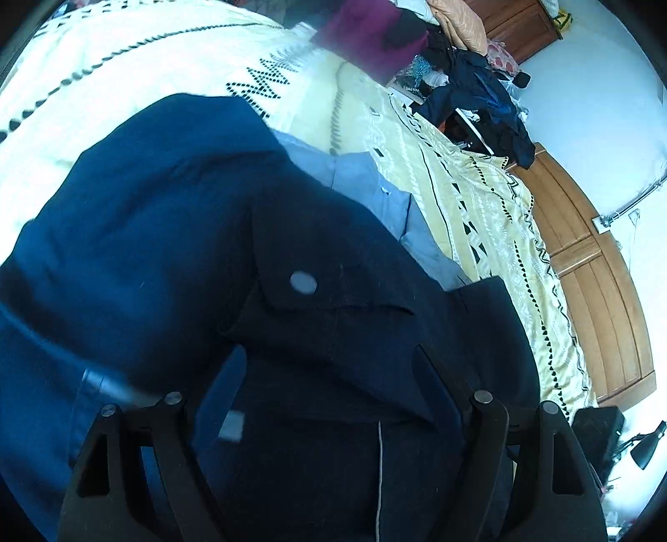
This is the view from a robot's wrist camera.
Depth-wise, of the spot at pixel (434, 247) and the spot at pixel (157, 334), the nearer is the spot at pixel (157, 334).
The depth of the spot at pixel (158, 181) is 4.9 inches.
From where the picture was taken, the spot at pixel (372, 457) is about 5.7 inches away.
